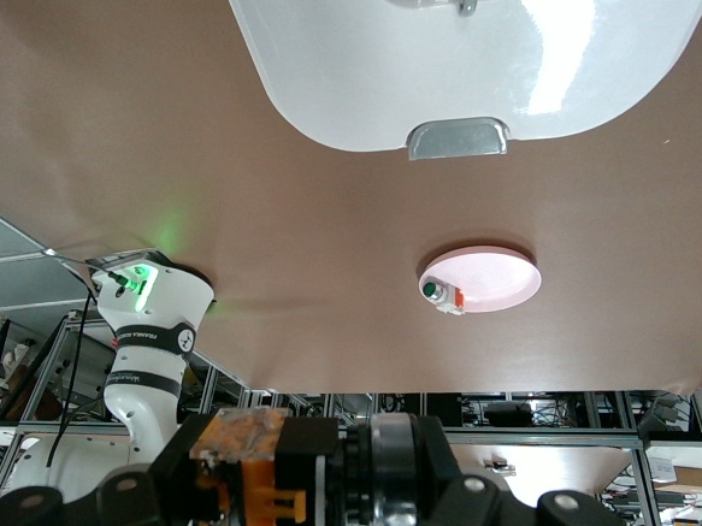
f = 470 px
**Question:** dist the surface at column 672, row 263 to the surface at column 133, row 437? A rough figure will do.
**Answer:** roughly 86cm

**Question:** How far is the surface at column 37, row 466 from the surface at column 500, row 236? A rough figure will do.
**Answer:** roughly 77cm

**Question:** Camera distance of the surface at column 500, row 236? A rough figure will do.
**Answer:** roughly 64cm

